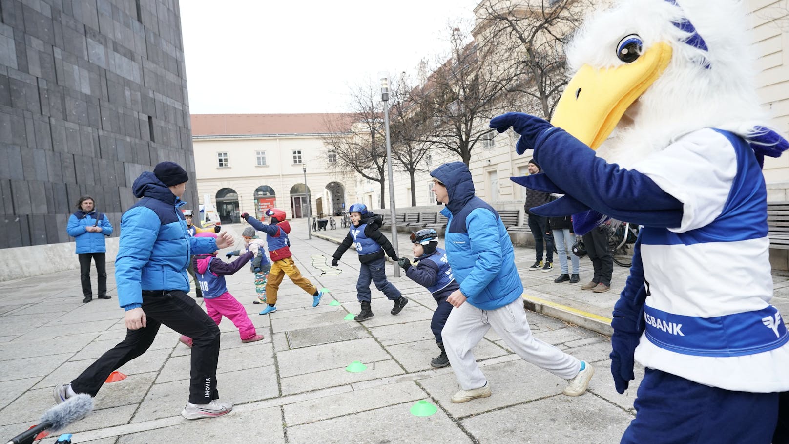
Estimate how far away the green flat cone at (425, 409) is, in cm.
306.2
